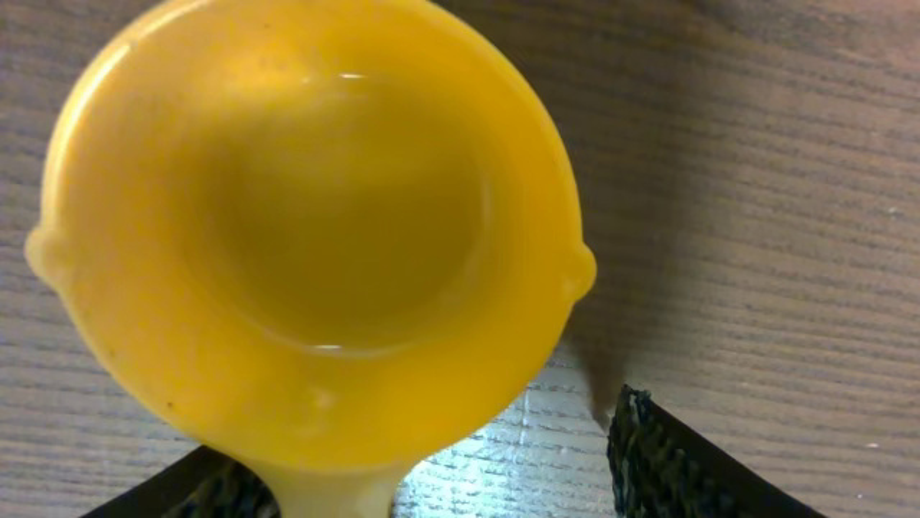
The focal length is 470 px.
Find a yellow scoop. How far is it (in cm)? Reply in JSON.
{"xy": [311, 256], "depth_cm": 8.7}
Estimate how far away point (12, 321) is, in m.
0.09
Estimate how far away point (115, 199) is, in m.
0.06
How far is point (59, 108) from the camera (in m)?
0.08
